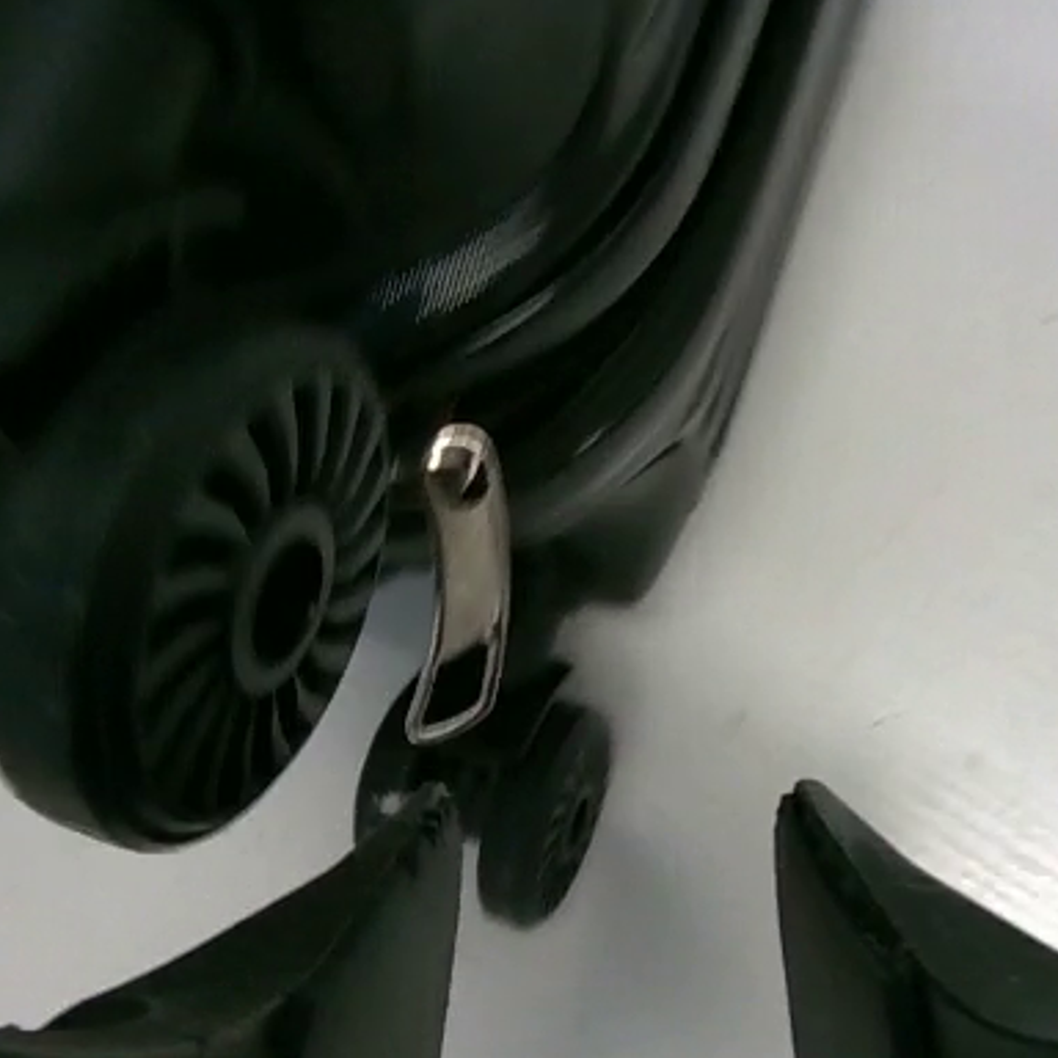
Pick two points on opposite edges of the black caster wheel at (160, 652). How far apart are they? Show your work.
Physical span ≈ 4.5 cm
Edge pixels: (119, 841), (229, 337)
Apparent span = √((229 − 119)² + (841 − 337)²) = 516 px
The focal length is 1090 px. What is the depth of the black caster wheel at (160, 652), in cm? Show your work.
Distance from the camera = focal length × physical span ÷ apparent span = 1090 × 4.5 ÷ 516 = 9.5 cm
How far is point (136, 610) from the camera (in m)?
0.087
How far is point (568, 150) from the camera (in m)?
0.129
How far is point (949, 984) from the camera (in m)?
0.080
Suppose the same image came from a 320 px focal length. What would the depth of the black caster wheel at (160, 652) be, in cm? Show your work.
Distance from the camera = focal length × physical span ÷ apparent span = 320 × 4.5 ÷ 516 = 2.8 cm
